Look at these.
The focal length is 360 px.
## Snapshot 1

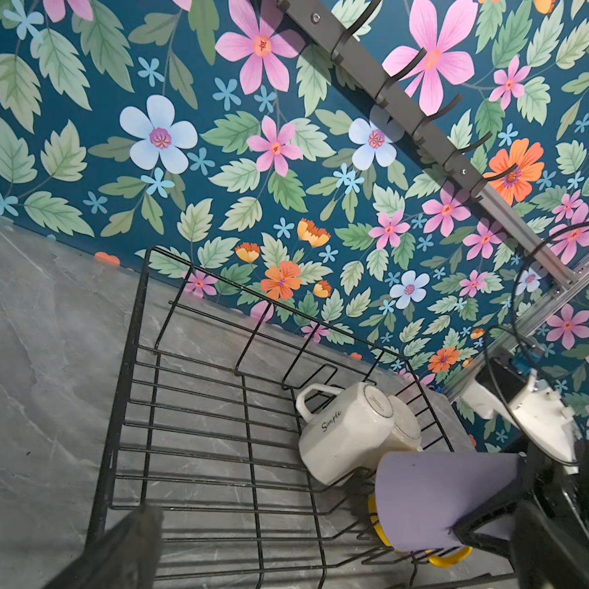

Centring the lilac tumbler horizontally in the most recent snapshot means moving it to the left.
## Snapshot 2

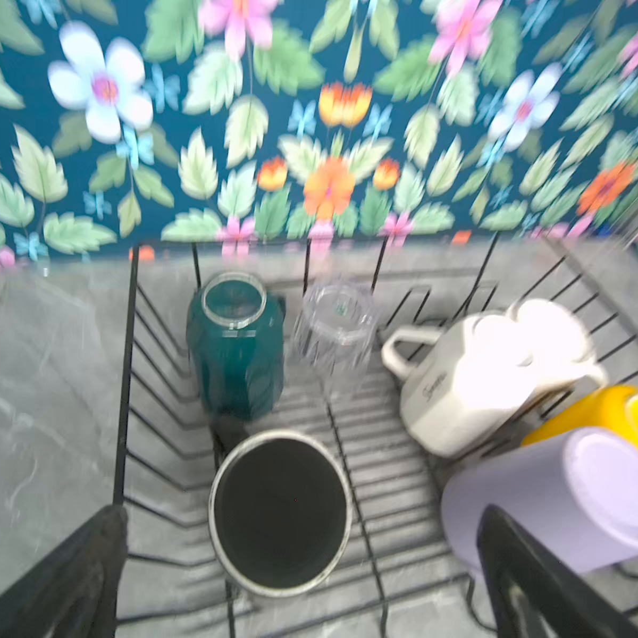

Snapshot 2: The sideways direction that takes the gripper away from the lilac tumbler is left.
